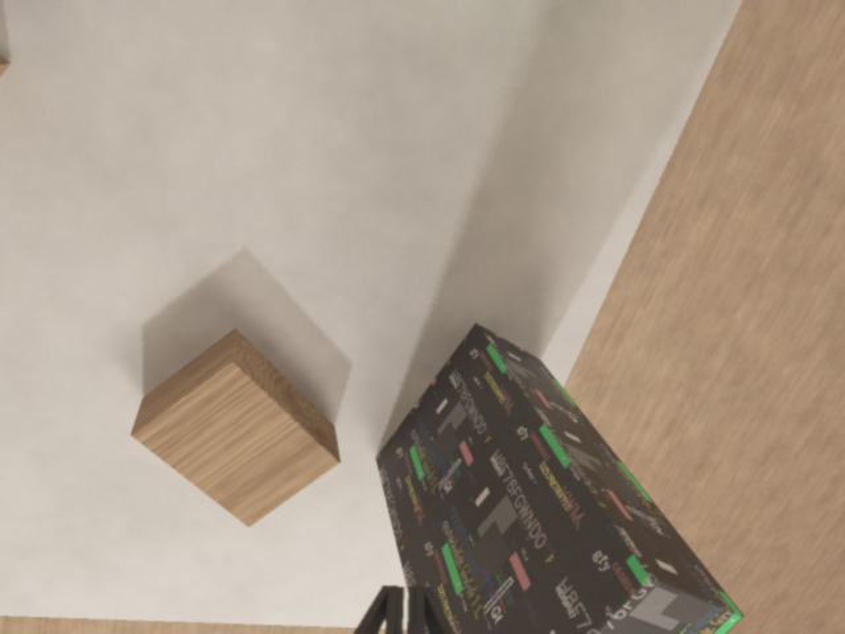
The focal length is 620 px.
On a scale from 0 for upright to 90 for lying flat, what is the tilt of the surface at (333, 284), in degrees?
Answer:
about 90°
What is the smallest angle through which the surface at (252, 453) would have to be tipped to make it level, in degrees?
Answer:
about 0°
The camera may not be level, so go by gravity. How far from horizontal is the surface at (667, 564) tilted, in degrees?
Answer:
about 90°
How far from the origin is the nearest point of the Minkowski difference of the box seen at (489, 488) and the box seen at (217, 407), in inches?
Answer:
about 1.5 in
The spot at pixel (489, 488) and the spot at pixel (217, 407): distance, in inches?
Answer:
about 6.1 in
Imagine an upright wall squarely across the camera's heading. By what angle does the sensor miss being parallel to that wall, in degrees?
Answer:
about 61°
